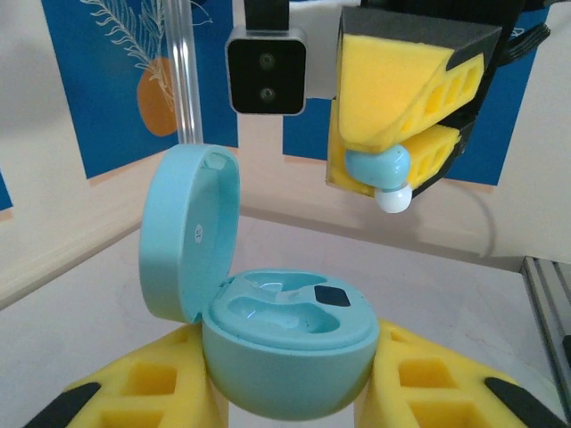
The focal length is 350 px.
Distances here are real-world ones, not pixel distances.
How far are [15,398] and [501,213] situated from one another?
29.55 inches

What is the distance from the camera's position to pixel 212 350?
0.068 m

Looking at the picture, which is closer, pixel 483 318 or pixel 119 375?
pixel 119 375

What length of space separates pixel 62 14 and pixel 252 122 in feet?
1.209

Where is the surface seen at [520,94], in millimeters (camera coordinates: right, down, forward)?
(369, -187, 547)

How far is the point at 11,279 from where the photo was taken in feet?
1.715

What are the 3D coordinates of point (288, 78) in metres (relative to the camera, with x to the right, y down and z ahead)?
(0.001, -0.071, 0.184)

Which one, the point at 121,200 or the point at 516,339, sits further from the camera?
the point at 121,200

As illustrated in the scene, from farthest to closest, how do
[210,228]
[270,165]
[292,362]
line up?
[270,165] > [210,228] > [292,362]

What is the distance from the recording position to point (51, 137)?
1.769ft

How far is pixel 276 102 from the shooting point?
19.3 centimetres

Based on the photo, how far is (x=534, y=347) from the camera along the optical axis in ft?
1.455

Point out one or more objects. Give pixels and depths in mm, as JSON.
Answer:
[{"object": "held teal earbud", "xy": [379, 168], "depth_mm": 107}, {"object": "teal charging case", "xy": [285, 348], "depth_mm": 62}]

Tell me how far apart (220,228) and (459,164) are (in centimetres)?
62.3

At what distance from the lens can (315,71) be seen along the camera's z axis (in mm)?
197

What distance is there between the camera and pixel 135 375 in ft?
0.218

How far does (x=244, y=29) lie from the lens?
18.0 centimetres

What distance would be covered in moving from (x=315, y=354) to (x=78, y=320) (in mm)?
525
